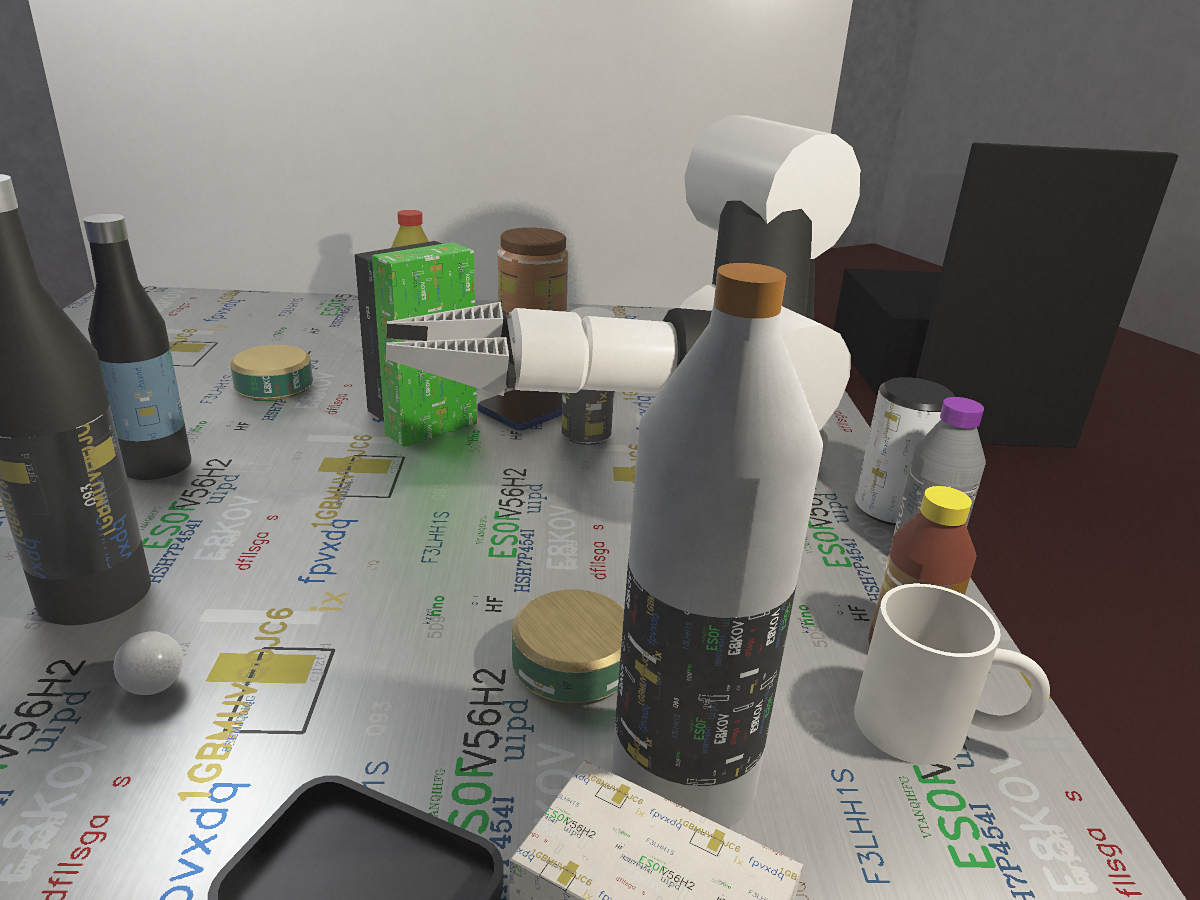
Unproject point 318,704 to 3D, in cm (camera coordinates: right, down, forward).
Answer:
(-18.2, 16.5, 56.0)

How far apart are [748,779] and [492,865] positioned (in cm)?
14.6

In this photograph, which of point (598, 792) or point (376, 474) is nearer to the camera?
point (598, 792)

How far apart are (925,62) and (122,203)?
13.681ft

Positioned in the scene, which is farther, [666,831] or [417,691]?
[417,691]

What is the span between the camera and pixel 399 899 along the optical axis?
17.38 inches

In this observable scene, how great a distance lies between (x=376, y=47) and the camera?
112.8cm

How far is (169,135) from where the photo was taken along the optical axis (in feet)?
3.845

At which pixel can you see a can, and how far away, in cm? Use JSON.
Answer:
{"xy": [896, 442], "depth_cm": 75.2}

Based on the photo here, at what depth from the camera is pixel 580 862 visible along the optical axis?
1.340ft

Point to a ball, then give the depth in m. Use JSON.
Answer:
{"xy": [148, 663], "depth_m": 0.540}

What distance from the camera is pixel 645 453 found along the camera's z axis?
405 millimetres

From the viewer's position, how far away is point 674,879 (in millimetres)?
403

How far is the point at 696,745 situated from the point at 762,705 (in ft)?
0.133

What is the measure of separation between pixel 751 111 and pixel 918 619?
832 millimetres

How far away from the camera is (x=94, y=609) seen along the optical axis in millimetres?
614

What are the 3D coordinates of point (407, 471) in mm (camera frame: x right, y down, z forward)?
(-185, 21, 831)

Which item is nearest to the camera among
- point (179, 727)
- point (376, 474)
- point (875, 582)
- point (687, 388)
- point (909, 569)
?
point (687, 388)

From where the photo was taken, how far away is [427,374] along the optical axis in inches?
33.81
